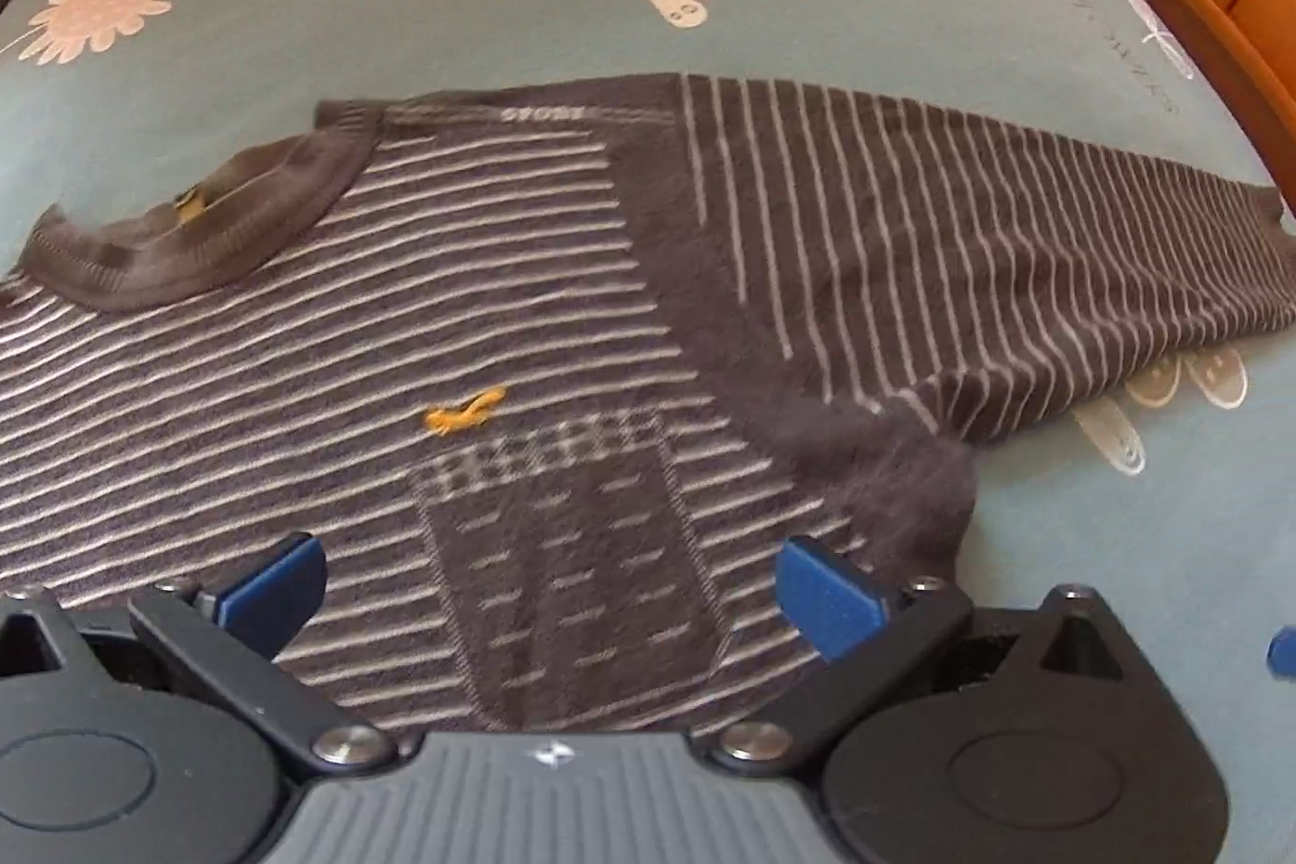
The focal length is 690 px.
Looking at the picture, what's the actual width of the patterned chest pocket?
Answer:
About 8.9 cm across.
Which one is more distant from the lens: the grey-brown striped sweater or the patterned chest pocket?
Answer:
I think the grey-brown striped sweater.
